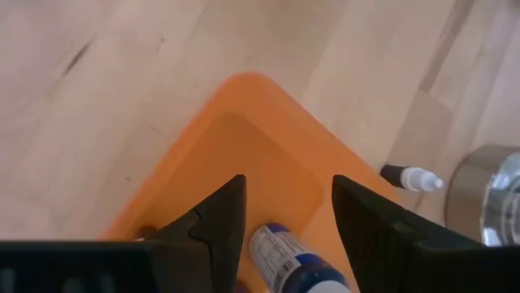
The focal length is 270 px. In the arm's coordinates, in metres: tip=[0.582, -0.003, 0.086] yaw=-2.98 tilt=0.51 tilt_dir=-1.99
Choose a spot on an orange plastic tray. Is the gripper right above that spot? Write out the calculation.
Orange plastic tray: at (253, 135)
Spot straight below the gripper: (238, 180)
Offset right in the picture ≈ 0.011 m
Offset up in the picture ≈ 0.033 m
Picture right, in the arm's axes = (cos(yaw), sin(yaw)) = (cos(-2.98), sin(-2.98)) = (-0.987, -0.161)
Picture up, in the arm's axes = (-sin(yaw), cos(yaw)) = (0.161, -0.987)
Move = offset right × picture right + offset up × picture up = 0.011 × (-0.987, -0.161) + 0.033 × (0.161, -0.987) = (-0.006, -0.034) m
New position = tip + move = (0.582, -0.003) + (-0.006, -0.034) = (0.576, -0.037) m
Distance to move = √((-0.006)² + (-0.034)²) = 0.035 m
Lined up (within 0.02 m)? 0.035 ≥ 0.02, so no
